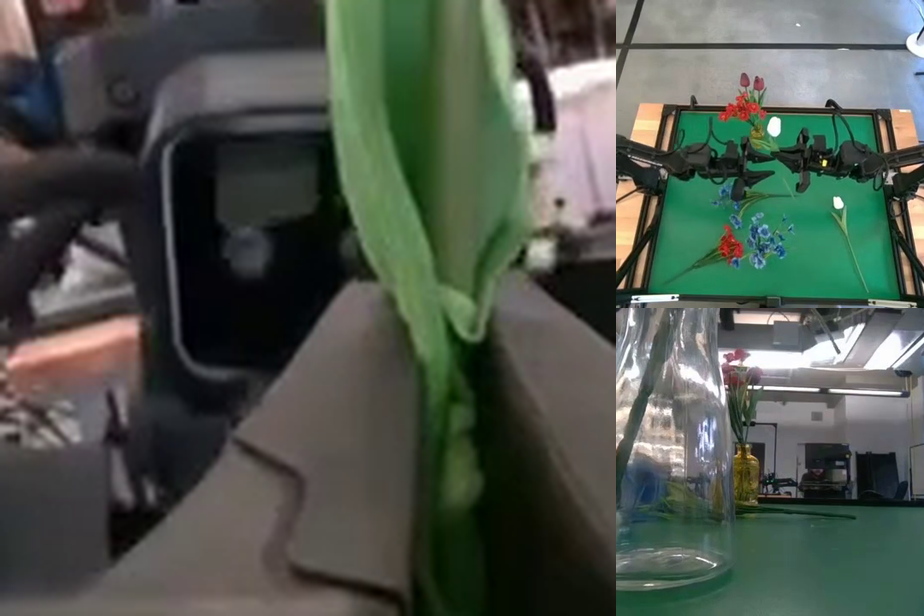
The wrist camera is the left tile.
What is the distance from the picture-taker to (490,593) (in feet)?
0.310

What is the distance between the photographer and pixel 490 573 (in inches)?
3.70

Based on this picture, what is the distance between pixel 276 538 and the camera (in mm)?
66

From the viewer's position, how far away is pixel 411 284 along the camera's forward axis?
96 mm

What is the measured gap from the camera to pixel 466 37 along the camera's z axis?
0.096 metres

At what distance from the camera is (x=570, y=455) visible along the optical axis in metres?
0.076

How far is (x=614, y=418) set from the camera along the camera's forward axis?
0.080 m

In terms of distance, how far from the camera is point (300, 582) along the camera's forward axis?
2.45 inches
